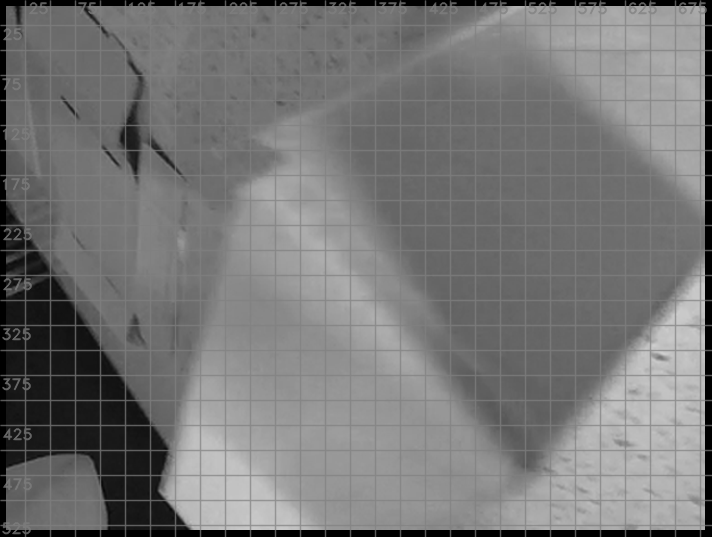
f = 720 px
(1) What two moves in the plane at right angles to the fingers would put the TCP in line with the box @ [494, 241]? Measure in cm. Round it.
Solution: Aiming the tool tip at the box @ [494, 241] without moving forward requires 1 cm to the right and 4 cm up.
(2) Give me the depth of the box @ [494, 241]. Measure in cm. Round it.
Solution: The estimated depth of the box @ [494, 241] from the camera is 7 cm.
